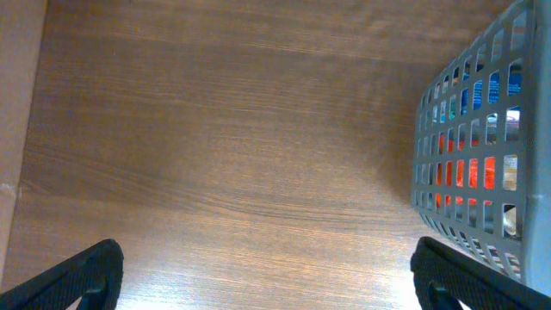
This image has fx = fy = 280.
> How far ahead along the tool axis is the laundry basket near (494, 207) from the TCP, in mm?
94 millimetres
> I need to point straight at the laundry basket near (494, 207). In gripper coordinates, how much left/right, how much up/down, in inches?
right 6.3 inches; down 2.0 inches
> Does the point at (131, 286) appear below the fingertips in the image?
yes
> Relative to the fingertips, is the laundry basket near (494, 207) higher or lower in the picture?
higher
